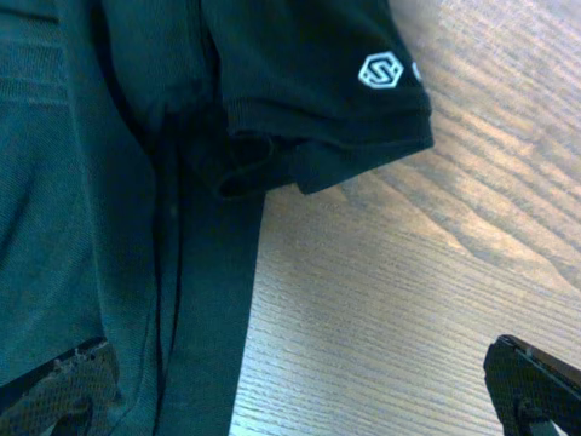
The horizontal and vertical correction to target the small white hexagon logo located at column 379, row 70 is 3.5 centimetres to the right and 5.4 centimetres up.
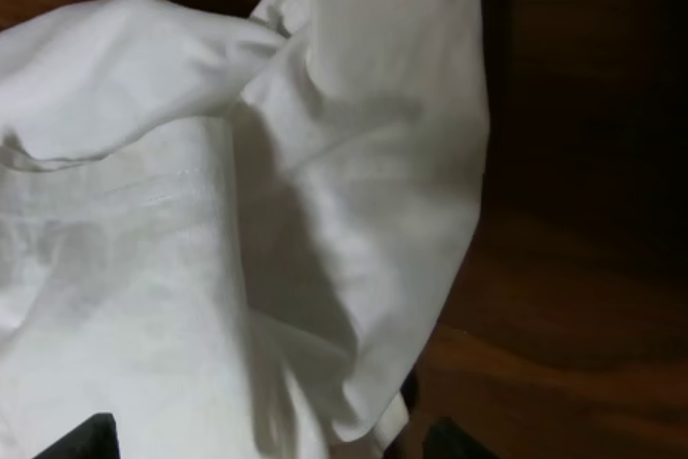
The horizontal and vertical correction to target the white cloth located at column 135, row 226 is 4.1 centimetres to the left and 2.0 centimetres up.
